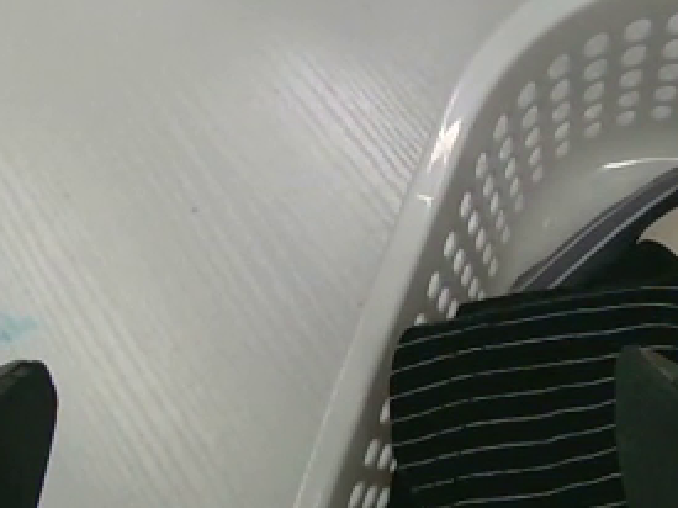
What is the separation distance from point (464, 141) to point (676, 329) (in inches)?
2.99

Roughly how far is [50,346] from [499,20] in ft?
0.642

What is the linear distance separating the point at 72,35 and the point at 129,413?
14.4cm

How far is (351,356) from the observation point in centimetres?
24.2

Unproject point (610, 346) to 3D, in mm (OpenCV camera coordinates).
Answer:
(58, 20, 206)

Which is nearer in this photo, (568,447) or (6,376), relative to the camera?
(6,376)

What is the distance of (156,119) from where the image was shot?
35.8 cm

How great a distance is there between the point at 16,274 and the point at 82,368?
4.4cm

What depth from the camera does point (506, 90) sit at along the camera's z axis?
10.06 inches

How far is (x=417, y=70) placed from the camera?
34.4 cm

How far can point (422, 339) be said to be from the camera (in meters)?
0.217

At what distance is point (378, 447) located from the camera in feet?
0.822

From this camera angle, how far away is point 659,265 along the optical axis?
0.245m

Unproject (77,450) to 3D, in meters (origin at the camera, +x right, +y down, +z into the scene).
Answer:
(-0.090, 0.067, 0.337)

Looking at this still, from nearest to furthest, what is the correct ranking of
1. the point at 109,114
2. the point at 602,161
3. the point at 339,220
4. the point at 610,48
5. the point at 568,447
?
the point at 568,447, the point at 610,48, the point at 602,161, the point at 339,220, the point at 109,114

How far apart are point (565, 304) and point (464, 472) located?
4.2 centimetres

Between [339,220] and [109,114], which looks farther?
[109,114]

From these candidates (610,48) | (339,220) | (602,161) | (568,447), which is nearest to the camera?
(568,447)

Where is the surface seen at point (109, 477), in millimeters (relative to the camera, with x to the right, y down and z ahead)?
(-78, 76, 333)

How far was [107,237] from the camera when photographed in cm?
35.2

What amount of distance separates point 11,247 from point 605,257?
0.690 feet

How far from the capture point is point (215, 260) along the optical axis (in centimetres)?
34.3

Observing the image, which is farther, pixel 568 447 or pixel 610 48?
pixel 610 48
